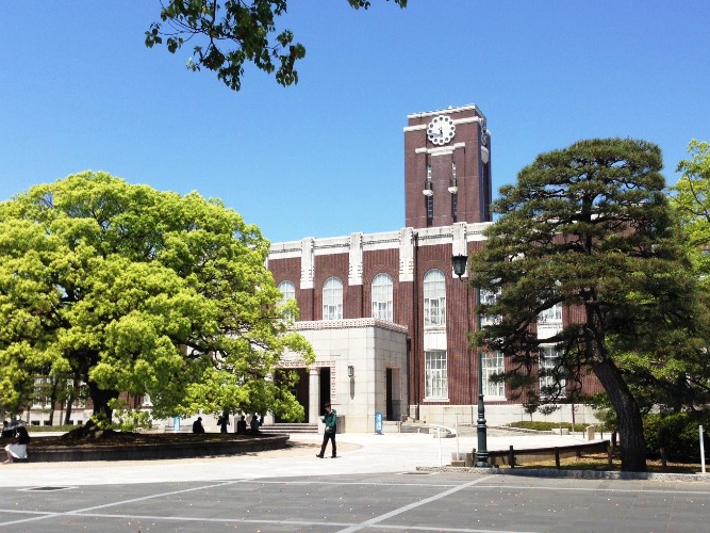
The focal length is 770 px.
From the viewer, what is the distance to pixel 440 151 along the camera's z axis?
63988 millimetres

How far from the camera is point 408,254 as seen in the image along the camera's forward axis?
169 feet

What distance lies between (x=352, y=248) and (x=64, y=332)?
2996 cm

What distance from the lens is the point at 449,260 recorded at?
166 feet

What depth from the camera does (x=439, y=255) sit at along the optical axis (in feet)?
167

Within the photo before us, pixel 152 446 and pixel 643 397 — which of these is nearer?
pixel 643 397

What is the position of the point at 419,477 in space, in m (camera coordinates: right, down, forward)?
(1.53, 4.94, 17.98)

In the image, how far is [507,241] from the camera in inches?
751

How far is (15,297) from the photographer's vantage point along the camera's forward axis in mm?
24758

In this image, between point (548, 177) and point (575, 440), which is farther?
point (575, 440)

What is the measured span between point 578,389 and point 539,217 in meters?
4.70

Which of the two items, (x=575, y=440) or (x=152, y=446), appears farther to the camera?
(x=575, y=440)

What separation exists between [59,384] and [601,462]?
20.5 metres

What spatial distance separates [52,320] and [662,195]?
63.1 ft

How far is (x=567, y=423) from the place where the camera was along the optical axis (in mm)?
45327

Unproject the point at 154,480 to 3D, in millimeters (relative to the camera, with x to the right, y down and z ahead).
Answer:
(-4714, 5033, 18227)

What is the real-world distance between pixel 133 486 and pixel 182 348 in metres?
16.9

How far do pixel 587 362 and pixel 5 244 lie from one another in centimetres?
1831

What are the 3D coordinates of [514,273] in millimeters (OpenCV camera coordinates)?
(3916, 169, 18663)

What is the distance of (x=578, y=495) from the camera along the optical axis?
1397 cm

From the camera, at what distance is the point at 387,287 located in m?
52.1

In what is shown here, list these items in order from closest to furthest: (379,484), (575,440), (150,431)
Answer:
(379,484)
(575,440)
(150,431)

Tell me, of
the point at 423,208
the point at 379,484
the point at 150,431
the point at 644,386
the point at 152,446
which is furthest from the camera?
the point at 423,208
